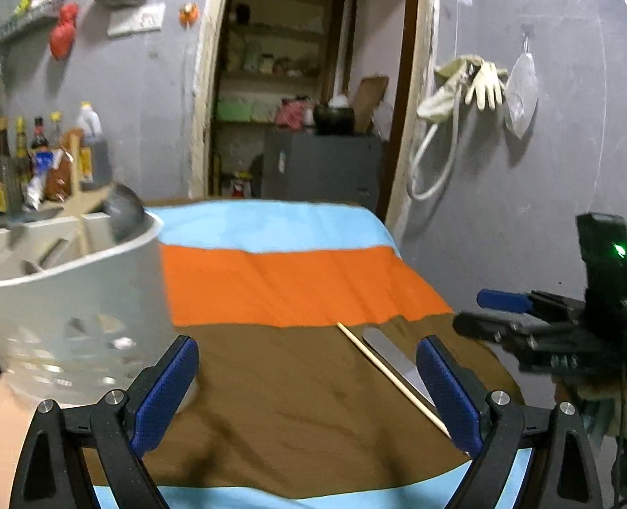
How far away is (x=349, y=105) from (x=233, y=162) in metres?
0.984

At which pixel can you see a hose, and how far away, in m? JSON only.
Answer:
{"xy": [462, 88], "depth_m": 0.663}

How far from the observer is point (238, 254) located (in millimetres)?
361

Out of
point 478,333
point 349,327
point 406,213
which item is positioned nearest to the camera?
point 478,333

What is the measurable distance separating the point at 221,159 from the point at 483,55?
1745mm

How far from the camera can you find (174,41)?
531mm

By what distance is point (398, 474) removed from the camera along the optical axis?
12.9 cm

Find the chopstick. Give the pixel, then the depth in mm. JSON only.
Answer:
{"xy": [394, 382], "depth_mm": 202}

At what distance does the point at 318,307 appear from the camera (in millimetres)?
287

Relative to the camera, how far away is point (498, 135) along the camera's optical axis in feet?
2.153

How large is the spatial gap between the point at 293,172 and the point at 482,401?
120.6 cm

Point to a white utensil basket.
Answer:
[63, 300]

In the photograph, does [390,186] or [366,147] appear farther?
[366,147]

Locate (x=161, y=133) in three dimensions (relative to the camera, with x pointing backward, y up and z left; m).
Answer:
(-0.652, 0.347, 0.426)

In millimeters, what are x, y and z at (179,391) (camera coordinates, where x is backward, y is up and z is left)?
(-84, -50, 48)

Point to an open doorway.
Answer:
(303, 106)

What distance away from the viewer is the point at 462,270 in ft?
2.797

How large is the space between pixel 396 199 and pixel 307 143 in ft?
1.488

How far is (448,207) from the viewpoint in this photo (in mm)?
911

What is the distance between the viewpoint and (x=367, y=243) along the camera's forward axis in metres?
0.431

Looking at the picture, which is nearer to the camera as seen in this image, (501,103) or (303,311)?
(303,311)
